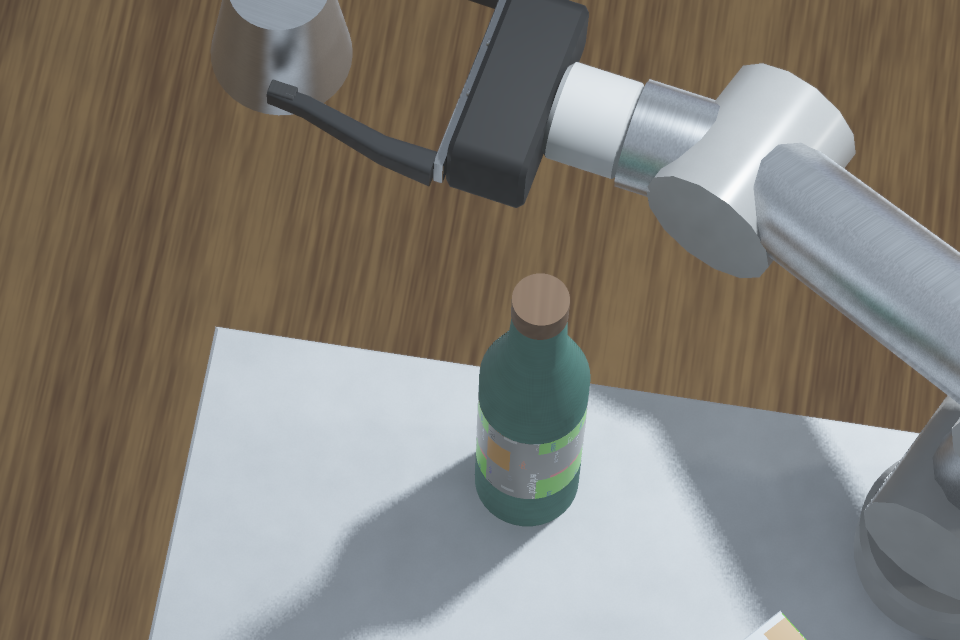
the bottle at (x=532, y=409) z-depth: 1.83m
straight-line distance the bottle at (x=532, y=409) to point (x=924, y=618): 0.26m
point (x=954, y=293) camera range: 1.77m
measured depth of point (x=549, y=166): 3.08m
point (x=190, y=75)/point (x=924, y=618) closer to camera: point (x=924, y=618)
